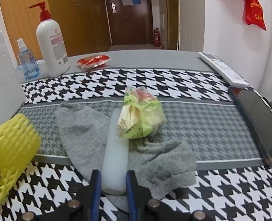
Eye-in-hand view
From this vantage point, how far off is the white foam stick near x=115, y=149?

13.6 centimetres

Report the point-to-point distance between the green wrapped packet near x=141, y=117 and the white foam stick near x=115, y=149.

3.9 centimetres

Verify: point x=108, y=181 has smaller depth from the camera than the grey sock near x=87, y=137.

Yes

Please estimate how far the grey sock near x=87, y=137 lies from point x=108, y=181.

6.2 centimetres

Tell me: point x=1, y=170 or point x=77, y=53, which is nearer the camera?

Point x=1, y=170

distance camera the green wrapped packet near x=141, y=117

14.7 centimetres

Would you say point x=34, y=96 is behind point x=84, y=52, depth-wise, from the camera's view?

No

